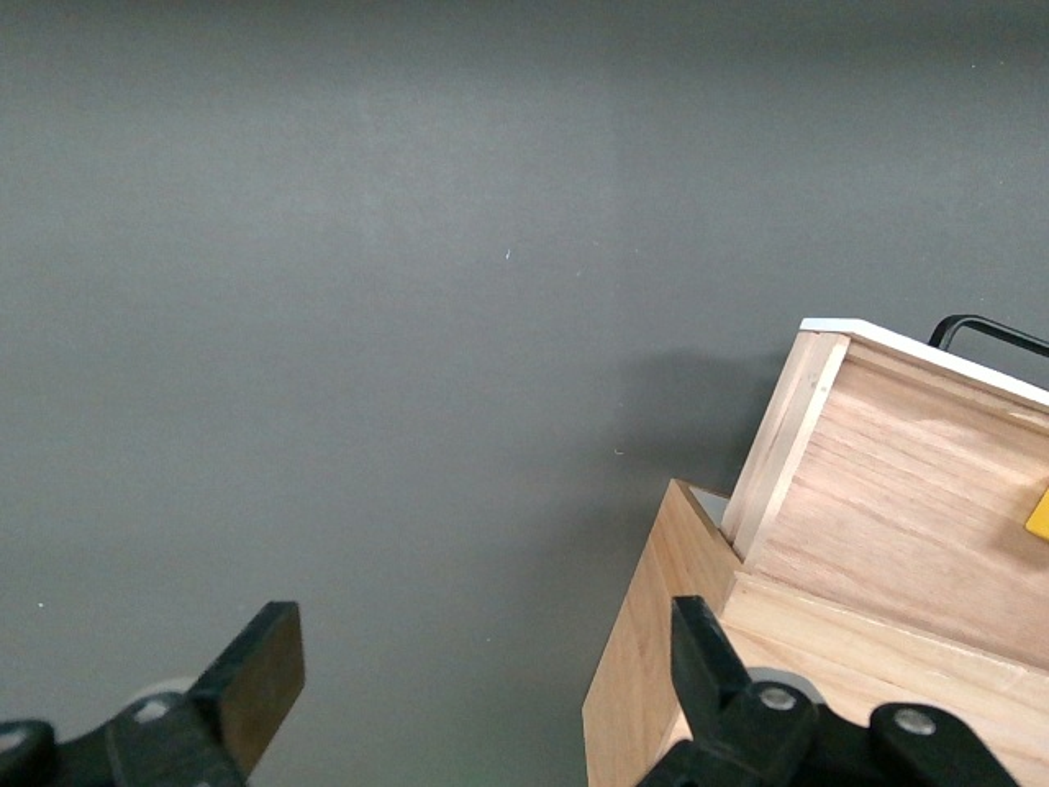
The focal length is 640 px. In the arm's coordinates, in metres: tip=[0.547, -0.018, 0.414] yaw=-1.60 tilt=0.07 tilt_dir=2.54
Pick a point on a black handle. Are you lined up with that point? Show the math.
Black handle: at (953, 323)
Where the gripper would land: (537, 398)
Offset right in the image ≈ 0.278 m
Offset up in the image ≈ 0.069 m
Image right, in the arm's axes = (cos(yaw), sin(yaw)) = (cos(-1.60), sin(-1.60)) = (-0.029, -1.000)
Image up, in the arm's axes = (-sin(yaw), cos(yaw)) = (1.000, -0.029)
Move = offset right · image right + offset up · image up = 0.278 · (-0.029, -1.000) + 0.069 · (1.000, -0.029) = (0.061, -0.280) m
Goal = tip + move = (0.547, -0.018) + (0.061, -0.280) = (0.608, -0.298) m
Length of the move = √(0.061² + (-0.280)²) = 0.287 m
Lined up (within 0.02 m)? 0.287 ≥ 0.02, so no
